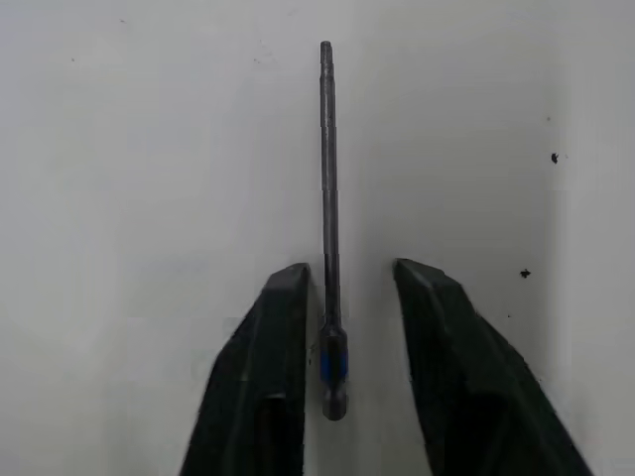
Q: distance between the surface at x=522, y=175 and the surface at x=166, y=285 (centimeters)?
10.0 centimeters.
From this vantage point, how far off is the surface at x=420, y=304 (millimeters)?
81 millimeters.
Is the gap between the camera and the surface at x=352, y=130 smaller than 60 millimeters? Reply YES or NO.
NO.
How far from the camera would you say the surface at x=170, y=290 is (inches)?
4.0 inches.
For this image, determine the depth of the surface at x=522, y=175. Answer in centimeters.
10.6 centimeters.
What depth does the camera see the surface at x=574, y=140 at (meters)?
0.106 meters.
